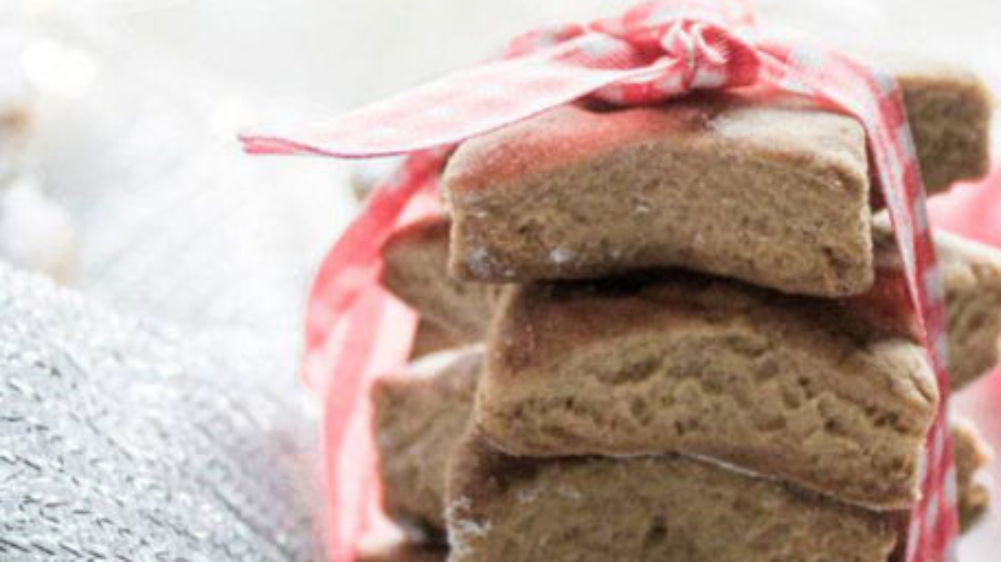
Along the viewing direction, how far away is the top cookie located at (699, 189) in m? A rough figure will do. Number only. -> 0.28
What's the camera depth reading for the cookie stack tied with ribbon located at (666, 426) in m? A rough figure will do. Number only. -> 0.29
